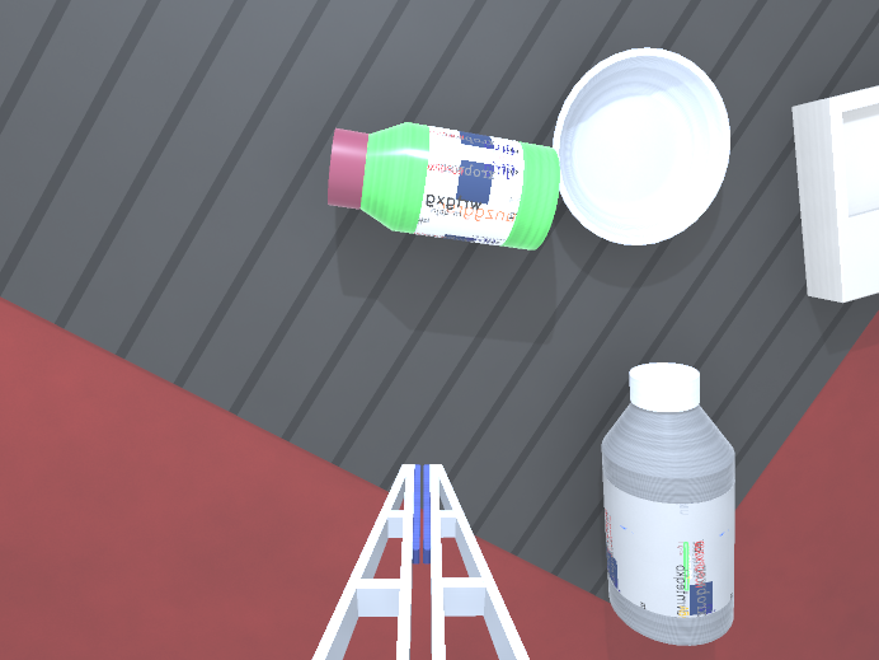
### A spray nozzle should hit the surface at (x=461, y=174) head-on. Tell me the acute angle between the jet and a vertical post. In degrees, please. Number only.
9

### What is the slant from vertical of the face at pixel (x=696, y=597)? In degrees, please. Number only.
84

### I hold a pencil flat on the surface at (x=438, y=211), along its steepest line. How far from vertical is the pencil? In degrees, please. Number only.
58

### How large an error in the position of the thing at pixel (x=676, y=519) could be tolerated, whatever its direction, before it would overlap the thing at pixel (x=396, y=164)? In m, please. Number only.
0.08

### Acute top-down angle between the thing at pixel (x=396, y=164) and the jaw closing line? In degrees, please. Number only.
8

